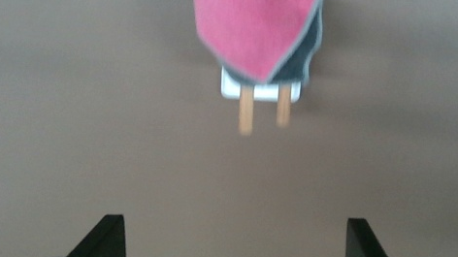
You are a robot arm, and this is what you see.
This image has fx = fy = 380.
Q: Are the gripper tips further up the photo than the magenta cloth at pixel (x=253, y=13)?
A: no
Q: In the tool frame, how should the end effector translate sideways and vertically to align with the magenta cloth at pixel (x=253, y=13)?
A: right 4 millimetres and up 122 millimetres
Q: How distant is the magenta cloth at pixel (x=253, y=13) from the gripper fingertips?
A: around 223 millimetres
